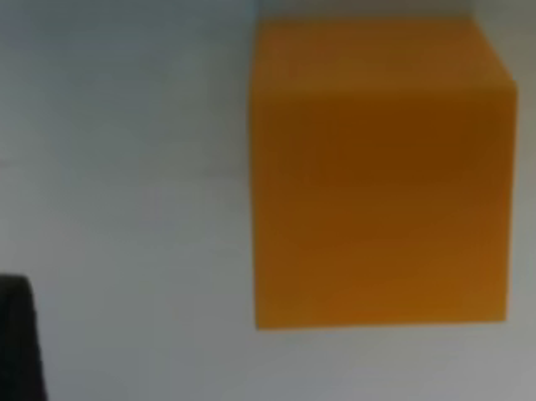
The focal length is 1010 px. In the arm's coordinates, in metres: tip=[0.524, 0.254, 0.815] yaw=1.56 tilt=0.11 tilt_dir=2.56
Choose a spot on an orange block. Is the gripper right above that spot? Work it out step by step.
Orange block: at (383, 119)
Going straight down, the gripper lands at: (369, 186)
Error right in the picture ≈ 0.002 m
Error up in the picture ≈ 0.012 m
Picture right, in the arm's axes = (cos(yaw), sin(yaw)) = (cos(1.56), sin(1.56)) = (0.011, 1.000)
Picture up, in the arm's axes = (-sin(yaw), cos(yaw)) = (-1.000, 0.011)
Move = error right · picture right + error up · picture up = 0.002 · (0.011, 1.000) + 0.012 · (-1.000, 0.011) = (-0.012, 0.002) m
Target = tip + move = (0.524, 0.254) + (-0.012, 0.002) = (0.512, 0.256) m
Distance to move = √((-0.012)² + 0.002²) = 0.012 m
Lined up (within 0.02 m)? 0.012 < 0.02, so yes
